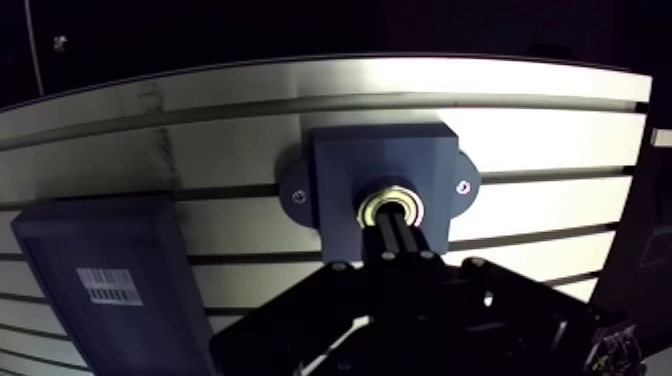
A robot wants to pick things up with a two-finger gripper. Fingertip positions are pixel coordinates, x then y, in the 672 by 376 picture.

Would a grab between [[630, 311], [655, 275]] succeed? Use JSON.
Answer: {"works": false, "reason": "misses"}

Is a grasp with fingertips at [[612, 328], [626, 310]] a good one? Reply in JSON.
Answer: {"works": true}

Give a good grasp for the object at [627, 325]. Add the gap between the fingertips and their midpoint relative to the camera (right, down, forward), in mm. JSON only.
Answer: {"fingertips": [[602, 336], [635, 300]], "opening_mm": 53, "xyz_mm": [311, 133, 295]}

